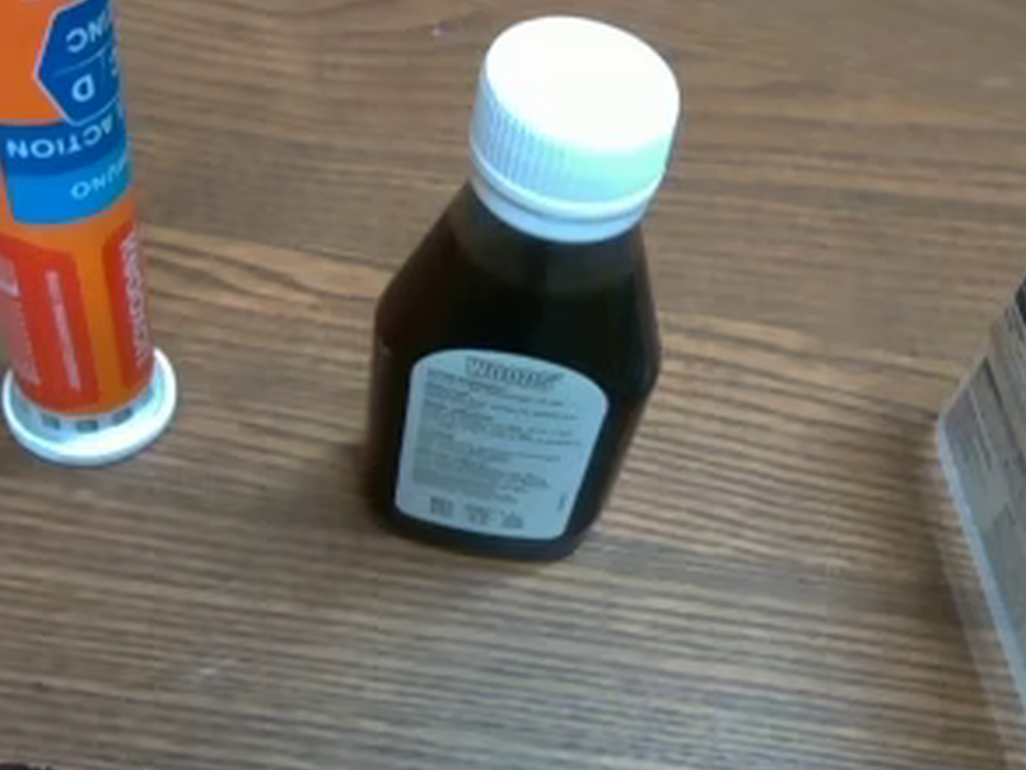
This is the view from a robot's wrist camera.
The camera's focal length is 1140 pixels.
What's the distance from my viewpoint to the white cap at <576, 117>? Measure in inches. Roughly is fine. About 6 in
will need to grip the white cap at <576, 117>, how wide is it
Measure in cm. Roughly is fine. About 3 cm
